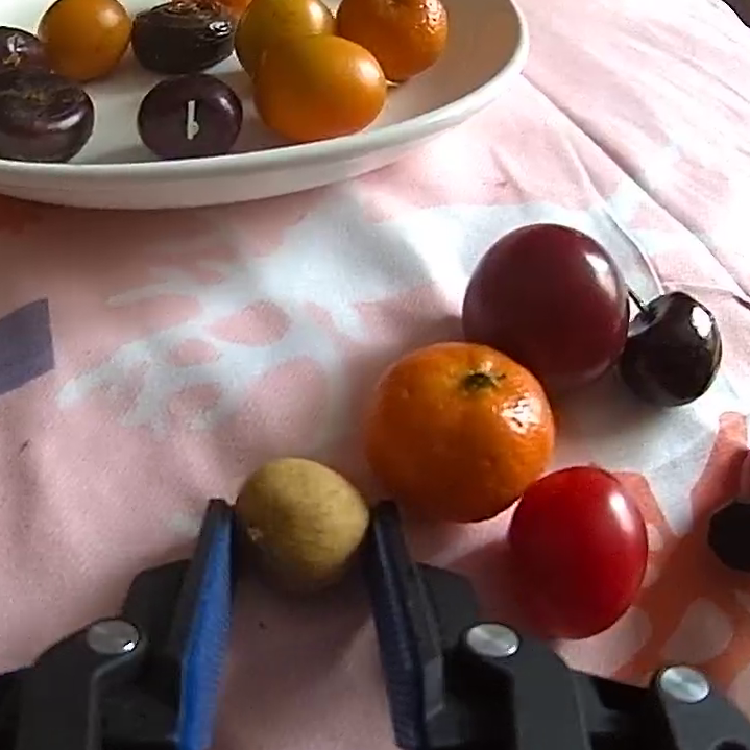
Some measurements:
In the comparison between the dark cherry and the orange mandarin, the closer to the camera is the orange mandarin.
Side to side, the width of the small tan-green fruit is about 2.3 centimetres.
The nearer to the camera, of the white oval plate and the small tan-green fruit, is the small tan-green fruit.
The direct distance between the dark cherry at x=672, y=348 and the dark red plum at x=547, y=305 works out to 3.8 centimetres.
